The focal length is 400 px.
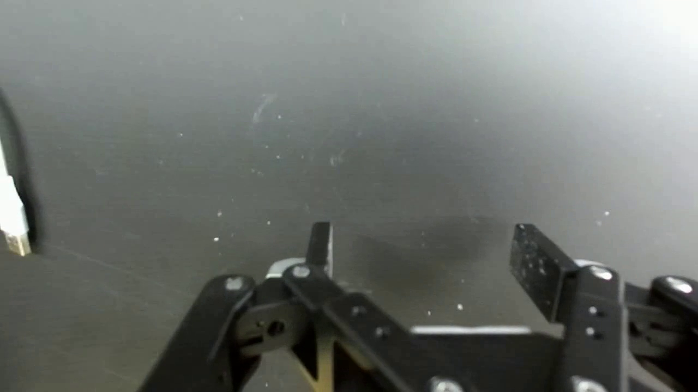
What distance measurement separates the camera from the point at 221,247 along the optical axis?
196 mm

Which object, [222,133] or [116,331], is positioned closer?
[222,133]

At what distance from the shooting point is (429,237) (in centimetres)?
18.3

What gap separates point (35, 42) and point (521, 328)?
0.26 metres

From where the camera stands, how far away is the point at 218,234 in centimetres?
19.4

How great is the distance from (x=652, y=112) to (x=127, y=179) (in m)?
0.23

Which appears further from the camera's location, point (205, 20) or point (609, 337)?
point (205, 20)

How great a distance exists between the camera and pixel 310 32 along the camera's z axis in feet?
0.54

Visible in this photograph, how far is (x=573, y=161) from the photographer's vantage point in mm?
167

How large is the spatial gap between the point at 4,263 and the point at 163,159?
0.11 m

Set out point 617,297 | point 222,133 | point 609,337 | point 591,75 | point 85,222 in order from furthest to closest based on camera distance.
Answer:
point 85,222 > point 222,133 > point 591,75 > point 617,297 > point 609,337

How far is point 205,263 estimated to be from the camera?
20.0cm

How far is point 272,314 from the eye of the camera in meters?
0.11

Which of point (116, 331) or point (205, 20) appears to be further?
point (116, 331)

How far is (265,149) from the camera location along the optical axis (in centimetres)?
17.9

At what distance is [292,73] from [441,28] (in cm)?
6.3

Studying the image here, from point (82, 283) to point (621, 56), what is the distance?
0.27 meters

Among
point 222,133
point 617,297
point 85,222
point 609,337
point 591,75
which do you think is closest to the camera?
point 609,337

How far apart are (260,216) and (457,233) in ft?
0.30

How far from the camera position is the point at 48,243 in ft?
0.68

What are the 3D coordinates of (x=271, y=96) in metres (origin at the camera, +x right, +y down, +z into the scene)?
(-0.034, -0.044, 0.172)

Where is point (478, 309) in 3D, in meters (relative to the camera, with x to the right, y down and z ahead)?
(0.061, 0.053, 0.191)

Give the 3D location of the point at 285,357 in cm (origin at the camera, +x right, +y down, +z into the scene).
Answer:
(-3.4, 8.4, 21.1)
